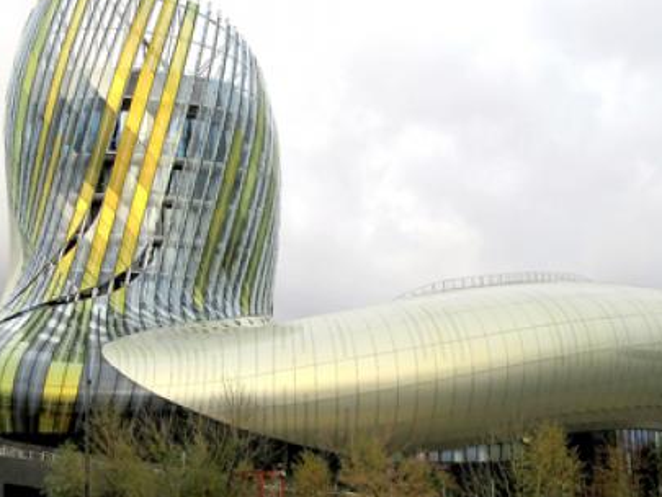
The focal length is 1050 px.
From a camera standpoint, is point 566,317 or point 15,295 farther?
point 15,295

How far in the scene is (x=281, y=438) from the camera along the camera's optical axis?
163 ft

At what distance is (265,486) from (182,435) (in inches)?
311

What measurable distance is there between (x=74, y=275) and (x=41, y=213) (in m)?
5.89

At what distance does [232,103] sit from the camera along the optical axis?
70042 mm

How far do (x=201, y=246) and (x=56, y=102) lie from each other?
42.6ft

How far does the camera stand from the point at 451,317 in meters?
51.2

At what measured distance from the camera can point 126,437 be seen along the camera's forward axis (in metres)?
46.8

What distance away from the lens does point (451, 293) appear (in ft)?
182

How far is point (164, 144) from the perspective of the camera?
217 feet

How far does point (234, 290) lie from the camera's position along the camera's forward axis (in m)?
70.8

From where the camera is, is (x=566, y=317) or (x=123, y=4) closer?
(x=566, y=317)

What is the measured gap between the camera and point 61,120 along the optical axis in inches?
2627

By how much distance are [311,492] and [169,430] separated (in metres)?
11.2

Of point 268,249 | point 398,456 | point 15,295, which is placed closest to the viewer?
point 398,456

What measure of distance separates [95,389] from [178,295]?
14.9 meters

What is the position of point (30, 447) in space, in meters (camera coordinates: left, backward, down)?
(15.43, -53.62, 10.19)

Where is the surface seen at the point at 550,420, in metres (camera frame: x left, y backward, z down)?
(-10.65, -51.41, 8.39)

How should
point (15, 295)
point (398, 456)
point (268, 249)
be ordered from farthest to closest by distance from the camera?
1. point (268, 249)
2. point (15, 295)
3. point (398, 456)

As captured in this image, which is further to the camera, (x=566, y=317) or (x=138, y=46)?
(x=138, y=46)

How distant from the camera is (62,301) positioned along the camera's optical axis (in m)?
61.8

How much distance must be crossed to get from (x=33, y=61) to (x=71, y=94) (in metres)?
4.83

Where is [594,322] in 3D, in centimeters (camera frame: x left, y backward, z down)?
(-1286, -5180, 364)
